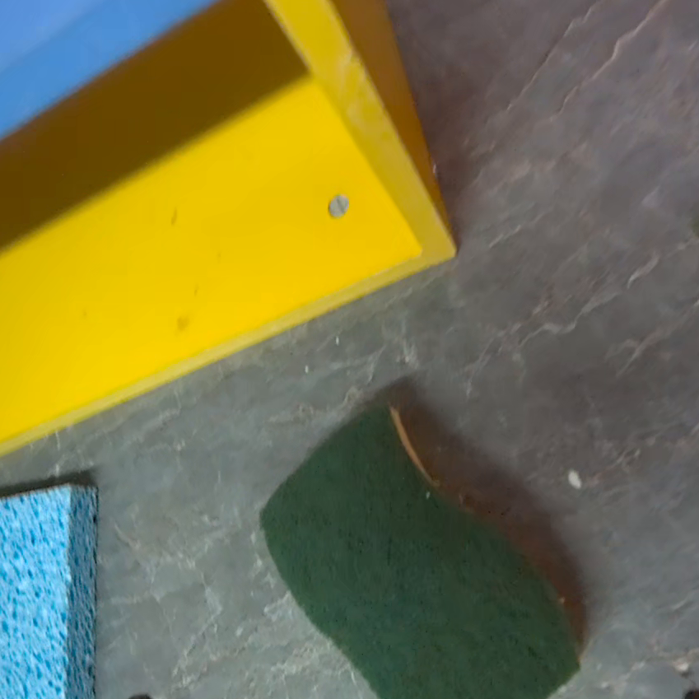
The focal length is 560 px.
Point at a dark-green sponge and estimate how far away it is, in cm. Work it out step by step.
Location: (419, 594)
Endpoints: (339, 650), (491, 524)
Span in the image = sqrt((491 - 339)^2 + (650 - 524)^2) = 197 px
Real span ≈ 7.1 cm
Depth = focal length * real span / span in the image = 560 * 7.1 / 197 = 20.2 cm
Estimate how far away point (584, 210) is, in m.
0.218
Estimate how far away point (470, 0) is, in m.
0.252
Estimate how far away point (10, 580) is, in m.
0.263
